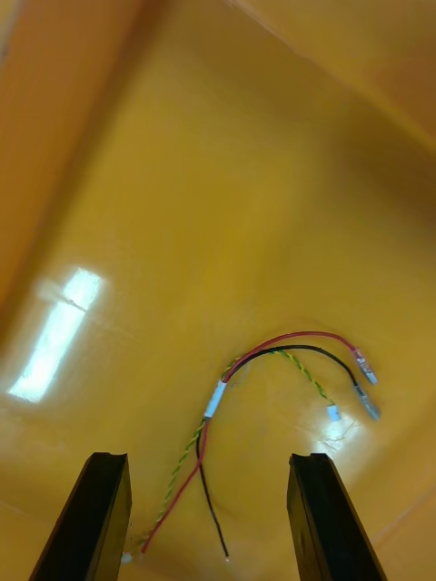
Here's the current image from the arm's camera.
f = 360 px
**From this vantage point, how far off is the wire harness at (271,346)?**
18.9 centimetres

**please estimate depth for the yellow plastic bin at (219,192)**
16.7 centimetres

